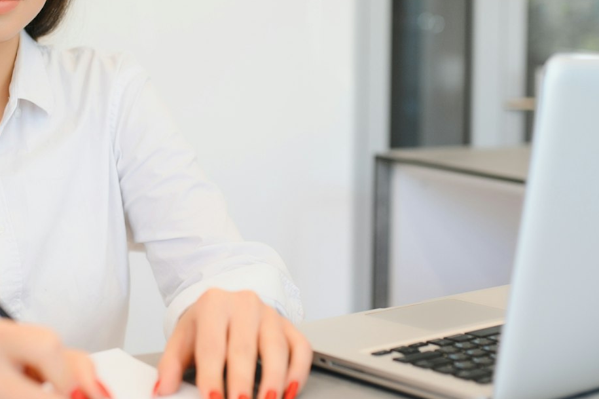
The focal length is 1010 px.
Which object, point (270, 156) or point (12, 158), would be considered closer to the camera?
point (12, 158)

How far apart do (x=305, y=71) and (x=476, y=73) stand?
2.30 feet

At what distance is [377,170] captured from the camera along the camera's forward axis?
3.29 m

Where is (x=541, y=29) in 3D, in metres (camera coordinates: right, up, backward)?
(0.88, 0.62, -3.76)

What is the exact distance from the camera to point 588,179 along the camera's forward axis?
0.76 m

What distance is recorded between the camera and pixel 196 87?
122 inches

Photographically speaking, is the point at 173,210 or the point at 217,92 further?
the point at 217,92

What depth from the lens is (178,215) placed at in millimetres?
1433

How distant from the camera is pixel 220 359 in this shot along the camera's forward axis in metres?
0.88

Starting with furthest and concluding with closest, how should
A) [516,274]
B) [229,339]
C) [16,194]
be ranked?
[16,194]
[229,339]
[516,274]

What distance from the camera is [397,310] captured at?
3.72 ft

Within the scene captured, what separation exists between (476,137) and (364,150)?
489 millimetres

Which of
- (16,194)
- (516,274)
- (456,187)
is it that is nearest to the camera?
(516,274)

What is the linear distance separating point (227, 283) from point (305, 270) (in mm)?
2293

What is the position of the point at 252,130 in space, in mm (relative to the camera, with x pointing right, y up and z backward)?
(-150, 219, -3205)

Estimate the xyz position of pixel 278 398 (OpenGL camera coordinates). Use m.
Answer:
(-0.02, -0.16, -0.85)

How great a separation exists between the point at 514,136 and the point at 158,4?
4.80 feet

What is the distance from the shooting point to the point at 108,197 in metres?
1.49

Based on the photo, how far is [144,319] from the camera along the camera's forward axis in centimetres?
311

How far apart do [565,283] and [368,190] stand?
2.67 meters

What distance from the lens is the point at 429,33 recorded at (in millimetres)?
3572

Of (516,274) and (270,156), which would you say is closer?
(516,274)

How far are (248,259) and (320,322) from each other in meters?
0.21
